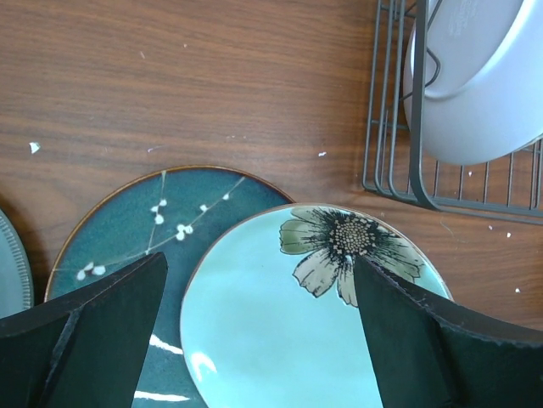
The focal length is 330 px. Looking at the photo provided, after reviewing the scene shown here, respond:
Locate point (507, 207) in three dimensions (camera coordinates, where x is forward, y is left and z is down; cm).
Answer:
(36.7, -25.9, 0.1)

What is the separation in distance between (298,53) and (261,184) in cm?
13.5

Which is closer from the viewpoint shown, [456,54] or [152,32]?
[456,54]

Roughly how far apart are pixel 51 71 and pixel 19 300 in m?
0.170

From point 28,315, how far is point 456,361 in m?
0.097

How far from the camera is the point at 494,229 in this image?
363 mm

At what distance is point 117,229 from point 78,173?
2.38 inches

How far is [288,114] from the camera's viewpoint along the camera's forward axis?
301 mm

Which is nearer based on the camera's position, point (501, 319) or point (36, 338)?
point (36, 338)

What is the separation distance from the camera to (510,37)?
0.188 meters

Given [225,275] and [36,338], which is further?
[225,275]

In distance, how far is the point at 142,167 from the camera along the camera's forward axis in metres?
0.267

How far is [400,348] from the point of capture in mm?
94

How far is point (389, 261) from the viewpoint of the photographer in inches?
8.83

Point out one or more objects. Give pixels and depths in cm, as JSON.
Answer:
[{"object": "flower plate", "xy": [271, 314], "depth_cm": 25.7}]

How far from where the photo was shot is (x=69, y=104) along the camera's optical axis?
0.831ft

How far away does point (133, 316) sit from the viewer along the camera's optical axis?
112 millimetres

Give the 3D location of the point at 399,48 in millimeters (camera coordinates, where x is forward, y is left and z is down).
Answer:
(325, -121, -156)
